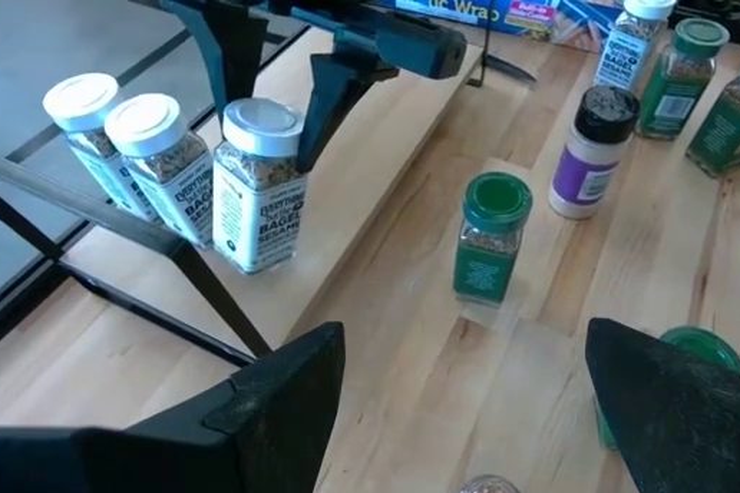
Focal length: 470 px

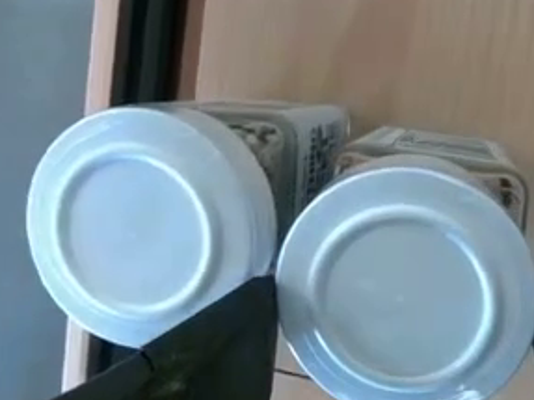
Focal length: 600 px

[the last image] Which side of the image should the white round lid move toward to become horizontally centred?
Left
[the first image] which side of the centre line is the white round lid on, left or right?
Left
